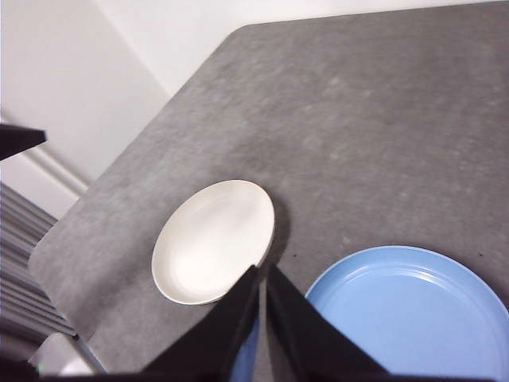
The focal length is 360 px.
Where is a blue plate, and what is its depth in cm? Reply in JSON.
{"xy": [416, 309], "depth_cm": 35.5}
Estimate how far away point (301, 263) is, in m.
0.443
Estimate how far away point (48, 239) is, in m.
0.737
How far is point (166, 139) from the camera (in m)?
0.773
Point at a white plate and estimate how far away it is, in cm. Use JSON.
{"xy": [218, 234], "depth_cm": 53.6}
